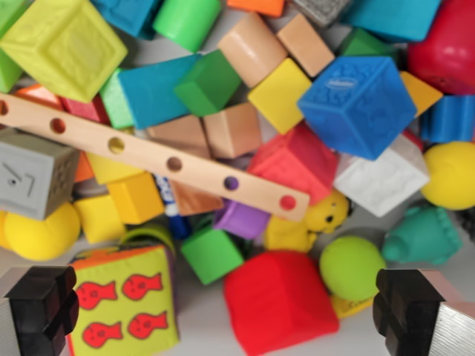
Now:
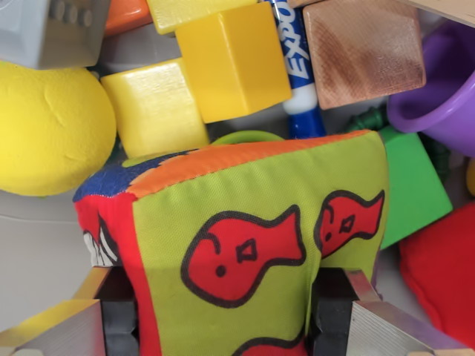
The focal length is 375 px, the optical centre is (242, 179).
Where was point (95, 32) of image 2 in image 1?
[69, 188]
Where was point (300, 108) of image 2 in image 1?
[171, 214]
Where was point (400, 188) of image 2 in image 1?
[217, 253]
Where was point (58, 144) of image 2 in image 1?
[52, 241]
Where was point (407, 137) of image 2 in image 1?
[217, 231]
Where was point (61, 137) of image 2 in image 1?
[53, 238]
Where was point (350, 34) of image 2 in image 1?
[188, 185]
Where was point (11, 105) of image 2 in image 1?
[32, 227]
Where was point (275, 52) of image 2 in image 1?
[154, 193]
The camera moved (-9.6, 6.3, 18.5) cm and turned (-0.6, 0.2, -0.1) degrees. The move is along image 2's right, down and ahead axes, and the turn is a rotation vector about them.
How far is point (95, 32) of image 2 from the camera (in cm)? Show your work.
In image 1: (69, 188)
Lens distortion: small
Without the rotation = (69, 188) rotated by (0.6, -0.2, 0.1) degrees = (67, 184)
Disparity in y = 184 - 32 = 152 px
Pixels from centre = 184 - 179 = 5 px
Depth = (focal length * move down - pixels from centre * move ahead) / disparity = (375 * 6.3 - 5 * 18.5) / 152 = (2362.5 - 92.5) / 152 = 2270 / 152 = 14.9 cm
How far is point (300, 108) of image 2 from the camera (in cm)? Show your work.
In image 1: (171, 214)
Lens distortion: small
Without the rotation = (171, 214) rotated by (0.6, -0.2, 0.1) degrees = (170, 210)
Disparity in x = 170 - 300 = -130 px
Pixels from centre = 170 - 242 = -72 px
Depth = (focal length * move right - pixels from centre * move ahead) / disparity = (375 * (-9.6) - (-72) * 18.5) / (-130) = (-3600 - (-1332)) / (-130) = -2268 / (-130) = 17.4 cm
